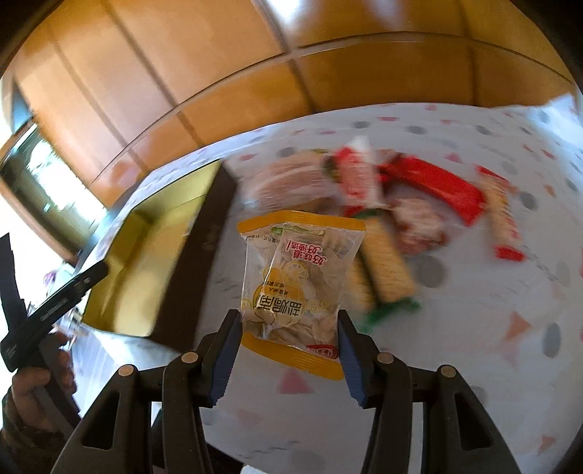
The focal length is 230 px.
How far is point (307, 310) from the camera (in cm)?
11.0
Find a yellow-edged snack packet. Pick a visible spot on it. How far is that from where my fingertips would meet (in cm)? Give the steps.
Where the fingertips would meet: at (288, 316), depth ≈ 12.9 cm
Yellow-edged snack packet: at (300, 255), depth ≈ 11.7 cm
Forward = object depth - fingertip depth = 11.7 - 12.9 = -1.2 cm
Right of the fingertips ≈ 0.6 cm
Down from the fingertips ≈ -3.6 cm
Straight-line distance = √(forward² + right² + down²) = √((-1.2)² + 0.6² + (-3.6)²) = 3.8 cm
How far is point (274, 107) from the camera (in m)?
0.465
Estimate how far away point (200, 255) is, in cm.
23.8
